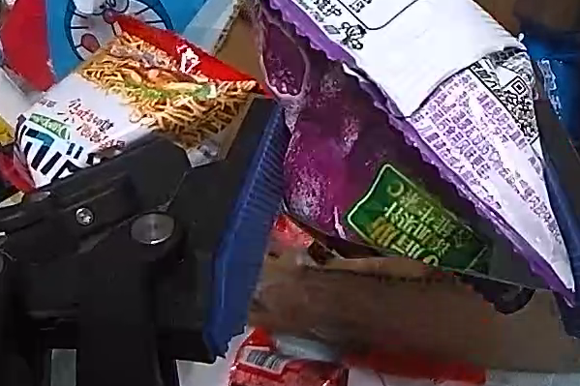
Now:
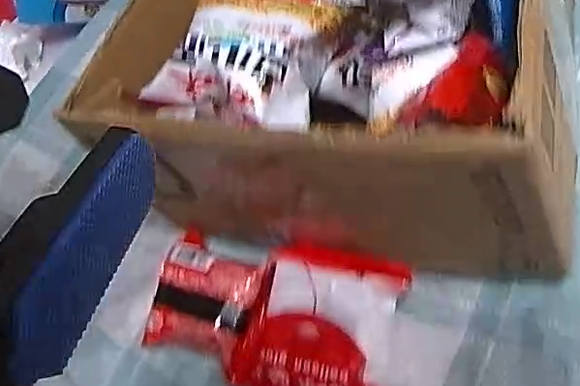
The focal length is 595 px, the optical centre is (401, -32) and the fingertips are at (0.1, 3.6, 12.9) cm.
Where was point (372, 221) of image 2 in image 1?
[443, 325]
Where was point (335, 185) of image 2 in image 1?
[405, 298]
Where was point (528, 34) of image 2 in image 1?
out of view
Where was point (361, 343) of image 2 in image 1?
out of view
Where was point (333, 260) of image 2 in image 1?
[406, 365]
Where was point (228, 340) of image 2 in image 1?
out of view
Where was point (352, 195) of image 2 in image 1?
[423, 305]
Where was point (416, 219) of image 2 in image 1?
[487, 322]
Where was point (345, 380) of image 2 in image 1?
out of view
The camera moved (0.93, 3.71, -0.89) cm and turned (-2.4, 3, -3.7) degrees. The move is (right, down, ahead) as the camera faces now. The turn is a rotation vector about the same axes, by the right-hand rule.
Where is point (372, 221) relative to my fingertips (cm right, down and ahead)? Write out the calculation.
In image 1: (443, 325)
Lens distortion: too large to triangulate
Depth ~ 21.1 cm
Right of the camera ~ -1.1 cm
Down from the camera ~ 9.6 cm
From the fingertips = (right, down, depth) - fingertips = (-1.1, 9.6, 21.1) - (0.1, 3.6, 12.9) = (-1.2, 6.0, 8.2) cm
Between the fingers? no
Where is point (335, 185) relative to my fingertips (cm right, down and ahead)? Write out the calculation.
In image 1: (405, 298)
Lens distortion: too large to triangulate
Depth ~ 19.7 cm
Right of the camera ~ -2.3 cm
Down from the camera ~ 7.6 cm
From the fingertips = (right, down, depth) - fingertips = (-2.3, 7.6, 19.7) - (0.1, 3.6, 12.9) = (-2.4, 4.0, 6.8) cm
Between the fingers? no
